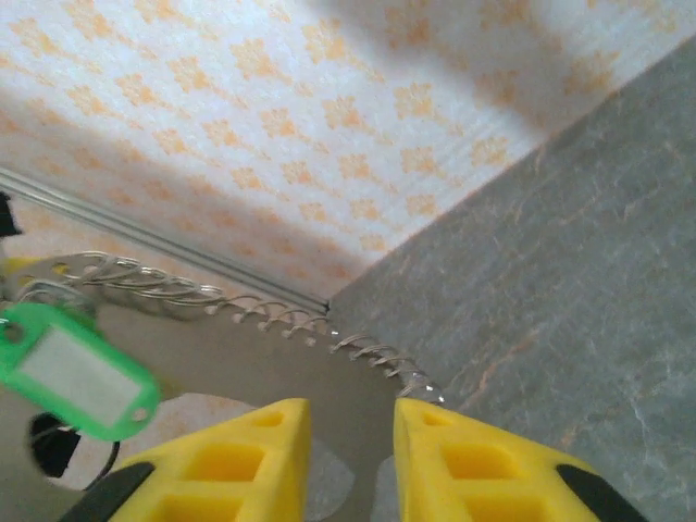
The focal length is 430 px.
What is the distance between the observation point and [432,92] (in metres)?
0.501

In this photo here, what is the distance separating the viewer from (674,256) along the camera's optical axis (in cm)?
32.9

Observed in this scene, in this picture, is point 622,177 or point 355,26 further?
point 355,26

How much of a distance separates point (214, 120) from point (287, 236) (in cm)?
27.2

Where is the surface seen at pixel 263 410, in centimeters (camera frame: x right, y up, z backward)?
(-1.7, -3.0, -8.3)

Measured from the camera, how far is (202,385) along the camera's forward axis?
14.0 cm

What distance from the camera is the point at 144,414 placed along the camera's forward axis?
0.415 ft

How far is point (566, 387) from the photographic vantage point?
0.364m

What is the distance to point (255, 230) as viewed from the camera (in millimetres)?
809

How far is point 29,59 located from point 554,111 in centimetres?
67.1

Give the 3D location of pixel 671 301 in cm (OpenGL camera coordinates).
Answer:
(24.1, -3.3, -31.7)

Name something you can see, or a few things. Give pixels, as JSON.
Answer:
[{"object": "pale label window", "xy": [72, 375]}]

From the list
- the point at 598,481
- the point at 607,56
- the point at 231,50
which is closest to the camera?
the point at 598,481

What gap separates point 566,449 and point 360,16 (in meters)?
0.451

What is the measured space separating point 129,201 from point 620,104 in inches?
31.03

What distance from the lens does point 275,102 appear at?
55.1 centimetres

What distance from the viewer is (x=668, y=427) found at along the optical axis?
0.286 meters

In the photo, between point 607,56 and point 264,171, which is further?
point 264,171
